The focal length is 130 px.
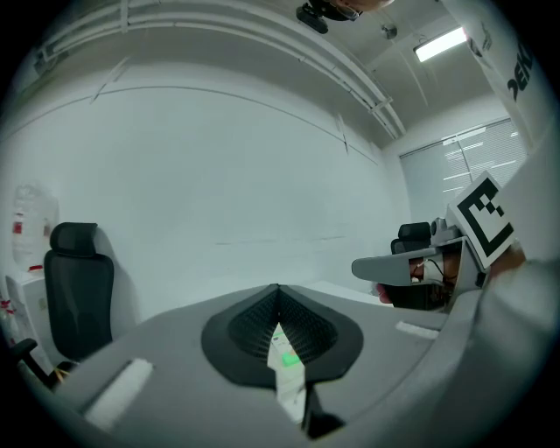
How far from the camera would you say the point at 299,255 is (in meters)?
0.857

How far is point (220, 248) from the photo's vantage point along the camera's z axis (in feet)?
2.118

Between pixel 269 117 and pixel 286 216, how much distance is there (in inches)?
31.67

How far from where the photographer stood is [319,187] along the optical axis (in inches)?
40.24

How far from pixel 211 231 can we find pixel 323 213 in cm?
79.6

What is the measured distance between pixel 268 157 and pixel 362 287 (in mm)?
1524

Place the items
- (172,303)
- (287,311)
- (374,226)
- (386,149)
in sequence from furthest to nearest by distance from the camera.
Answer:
(386,149) → (374,226) → (172,303) → (287,311)

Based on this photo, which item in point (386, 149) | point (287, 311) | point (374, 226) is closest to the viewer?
point (287, 311)

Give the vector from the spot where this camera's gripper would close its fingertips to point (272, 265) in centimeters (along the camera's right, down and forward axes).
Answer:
(-5.2, 20.7, 65.3)

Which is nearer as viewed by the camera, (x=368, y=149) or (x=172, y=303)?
(x=172, y=303)

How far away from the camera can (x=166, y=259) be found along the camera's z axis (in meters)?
0.513

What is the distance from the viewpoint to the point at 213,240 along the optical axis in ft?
2.083

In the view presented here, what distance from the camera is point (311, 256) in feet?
2.959

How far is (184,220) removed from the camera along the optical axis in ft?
1.889

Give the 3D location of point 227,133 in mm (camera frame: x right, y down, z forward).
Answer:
(-339, -568, 720)

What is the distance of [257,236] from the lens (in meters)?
0.744

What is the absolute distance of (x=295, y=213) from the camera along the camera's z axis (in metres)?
0.883

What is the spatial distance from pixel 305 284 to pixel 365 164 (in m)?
1.674

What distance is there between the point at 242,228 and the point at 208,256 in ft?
0.763

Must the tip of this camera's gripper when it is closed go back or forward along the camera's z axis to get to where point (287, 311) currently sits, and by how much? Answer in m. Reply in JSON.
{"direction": "back", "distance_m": 0.019}

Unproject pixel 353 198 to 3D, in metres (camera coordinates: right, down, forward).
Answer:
(0.761, -0.246, 1.246)

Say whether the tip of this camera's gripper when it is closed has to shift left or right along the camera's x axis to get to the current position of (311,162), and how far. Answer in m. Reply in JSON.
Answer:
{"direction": "right", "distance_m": 0.247}

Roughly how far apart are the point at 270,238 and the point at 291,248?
0.162 m

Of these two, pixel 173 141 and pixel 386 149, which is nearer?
pixel 173 141

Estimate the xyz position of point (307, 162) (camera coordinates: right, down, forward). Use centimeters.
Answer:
(22.2, -48.2, 99.9)

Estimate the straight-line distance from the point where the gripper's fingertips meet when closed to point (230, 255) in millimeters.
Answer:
628

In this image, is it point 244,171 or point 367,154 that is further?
point 367,154
